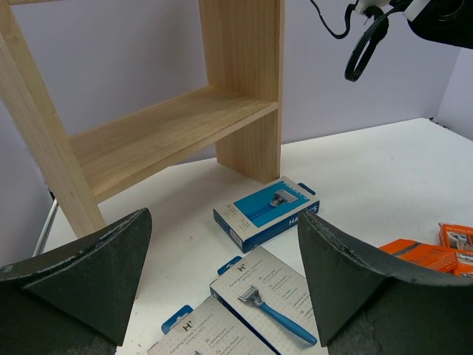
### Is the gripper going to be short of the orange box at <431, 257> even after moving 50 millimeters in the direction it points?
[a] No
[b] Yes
b

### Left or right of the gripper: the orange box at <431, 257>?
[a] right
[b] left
a

